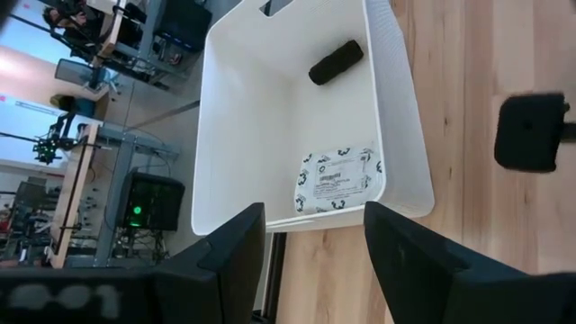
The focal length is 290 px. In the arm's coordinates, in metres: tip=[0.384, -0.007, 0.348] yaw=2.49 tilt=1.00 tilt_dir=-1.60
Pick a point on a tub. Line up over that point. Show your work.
Tub: at (396, 117)
Spot straight below the gripper: (496, 265)
Error right in the picture ~ -0.034 m
Error up in the picture ~ 0.148 m
Picture right, in the arm's axes = (cos(yaw), sin(yaw)) = (cos(2.49), sin(2.49)) = (-0.795, 0.606)
Picture up, in the arm's axes = (-sin(yaw), cos(yaw)) = (-0.606, -0.795)
Move = error right * picture right + error up * picture up = -0.034 * (-0.795, 0.606) + 0.148 * (-0.606, -0.795) = (-0.063, -0.138) m
New position = tip + move = (0.384, -0.007) + (-0.063, -0.138) = (0.321, -0.145) m
Length of the move = sqrt((-0.063)**2 + (-0.138)**2) = 0.152 m
Lined up before the move (within 0.02 m)? 0.152 >= 0.02, so no
